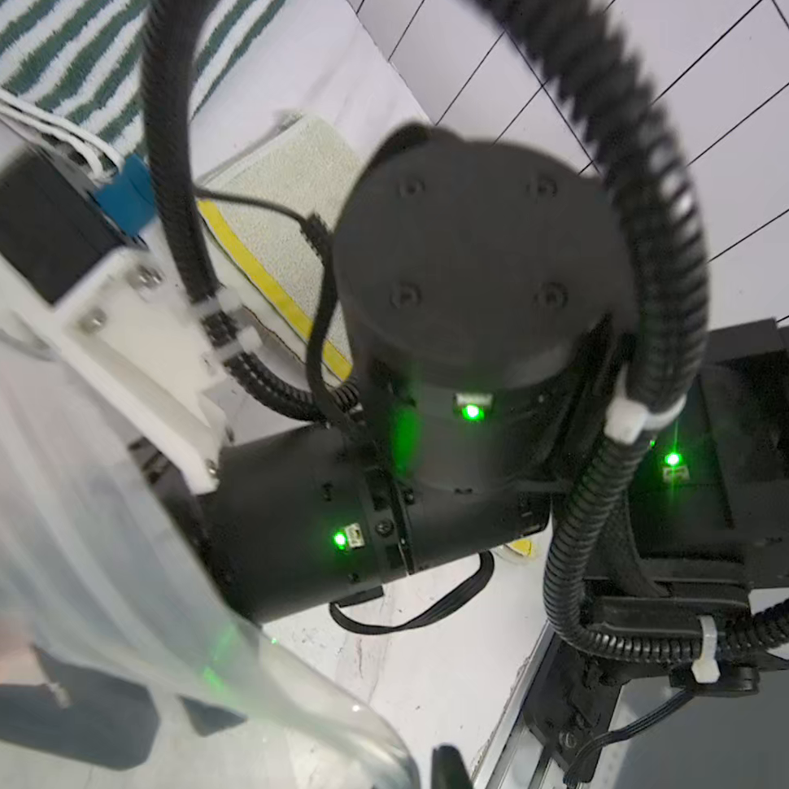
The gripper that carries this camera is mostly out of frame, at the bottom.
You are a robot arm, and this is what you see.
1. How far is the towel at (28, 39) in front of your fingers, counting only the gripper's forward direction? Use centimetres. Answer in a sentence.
Ignoring sideways offset, the towel at (28, 39) is ahead of the fingertips along the tool axis by 32.2 cm.
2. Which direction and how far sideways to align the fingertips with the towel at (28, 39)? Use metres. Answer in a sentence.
I need to move sideways to line up with the towel at (28, 39), and the move is 0.211 m left.
